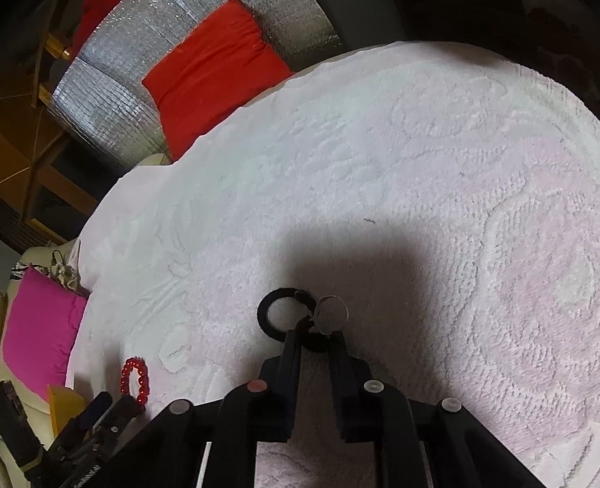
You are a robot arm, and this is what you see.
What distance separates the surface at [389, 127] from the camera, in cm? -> Around 17.8 centimeters.
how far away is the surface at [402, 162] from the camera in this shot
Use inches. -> Depth: 6.0 inches.
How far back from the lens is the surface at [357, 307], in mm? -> 121 millimeters.
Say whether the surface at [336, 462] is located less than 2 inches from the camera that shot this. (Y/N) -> N
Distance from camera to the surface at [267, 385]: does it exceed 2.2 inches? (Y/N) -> Y
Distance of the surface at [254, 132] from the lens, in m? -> Somewhere near 0.303 meters.
